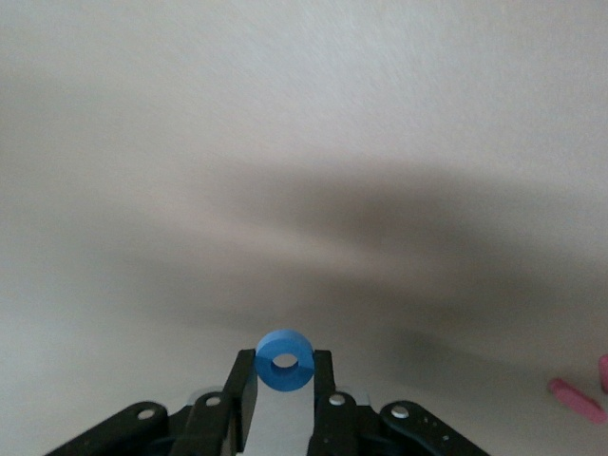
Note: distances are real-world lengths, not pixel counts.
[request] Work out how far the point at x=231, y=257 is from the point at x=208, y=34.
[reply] 11 cm
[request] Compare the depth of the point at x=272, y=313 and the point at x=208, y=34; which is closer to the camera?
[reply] The point at x=208, y=34
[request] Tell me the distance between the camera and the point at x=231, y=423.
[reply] 11 cm
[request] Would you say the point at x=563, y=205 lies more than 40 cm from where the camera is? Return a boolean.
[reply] False
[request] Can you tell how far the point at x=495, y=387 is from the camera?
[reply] 20 cm
